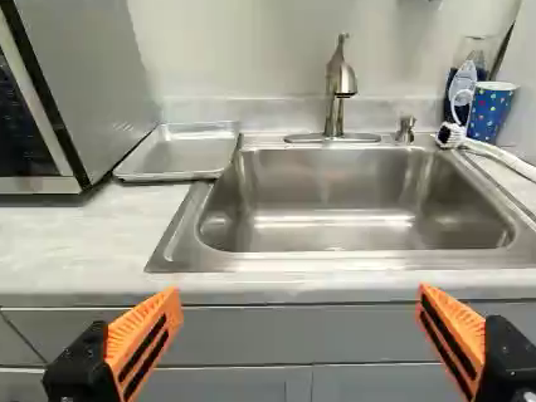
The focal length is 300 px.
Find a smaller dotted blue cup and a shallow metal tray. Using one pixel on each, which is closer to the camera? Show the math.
Smaller dotted blue cup: pixel (495, 97), depth ≈ 68.0 cm
Shallow metal tray: pixel (181, 151), depth ≈ 75.6 cm
Compare the depths: 68.0 < 75.6
Answer: smaller dotted blue cup
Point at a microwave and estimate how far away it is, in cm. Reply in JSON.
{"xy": [28, 84], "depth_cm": 42.5}
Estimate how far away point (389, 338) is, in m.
0.47
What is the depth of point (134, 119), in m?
0.70
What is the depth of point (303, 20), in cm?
74.3
